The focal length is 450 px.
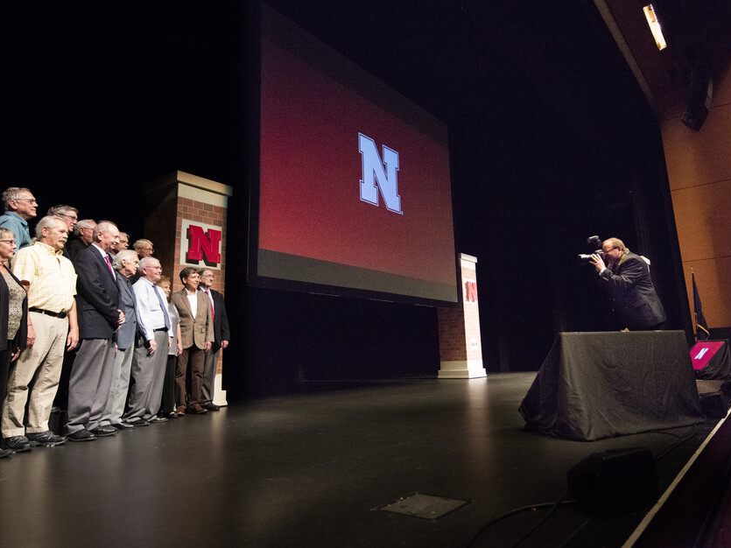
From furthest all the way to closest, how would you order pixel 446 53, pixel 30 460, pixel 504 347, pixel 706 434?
1. pixel 504 347
2. pixel 446 53
3. pixel 706 434
4. pixel 30 460

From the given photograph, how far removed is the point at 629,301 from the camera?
3313 millimetres

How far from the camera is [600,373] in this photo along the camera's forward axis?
2.69m

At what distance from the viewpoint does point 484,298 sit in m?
11.1

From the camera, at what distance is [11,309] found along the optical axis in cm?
221

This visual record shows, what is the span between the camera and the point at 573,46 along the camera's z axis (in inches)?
254

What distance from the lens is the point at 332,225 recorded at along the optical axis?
5.03 meters

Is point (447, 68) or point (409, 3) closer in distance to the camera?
point (409, 3)

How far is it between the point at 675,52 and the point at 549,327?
5.76 meters

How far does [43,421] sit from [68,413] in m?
0.21

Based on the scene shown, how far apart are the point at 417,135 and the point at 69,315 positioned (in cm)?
552

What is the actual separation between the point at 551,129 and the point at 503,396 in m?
5.48

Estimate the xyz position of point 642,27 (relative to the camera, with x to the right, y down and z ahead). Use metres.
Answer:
(3.84, -3.45, 6.75)

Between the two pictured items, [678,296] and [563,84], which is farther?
[678,296]

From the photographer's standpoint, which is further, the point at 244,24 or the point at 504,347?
the point at 504,347

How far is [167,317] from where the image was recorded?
3504 mm

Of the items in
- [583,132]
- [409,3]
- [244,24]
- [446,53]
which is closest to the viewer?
[244,24]

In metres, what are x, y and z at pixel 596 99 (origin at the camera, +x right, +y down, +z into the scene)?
(3.69, -2.82, 7.70)

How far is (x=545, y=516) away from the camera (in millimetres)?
1299

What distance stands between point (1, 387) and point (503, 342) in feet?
33.1

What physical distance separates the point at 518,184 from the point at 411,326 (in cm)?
402

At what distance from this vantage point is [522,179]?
996 cm

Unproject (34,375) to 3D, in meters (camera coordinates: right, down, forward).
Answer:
(-1.94, 0.60, 2.47)
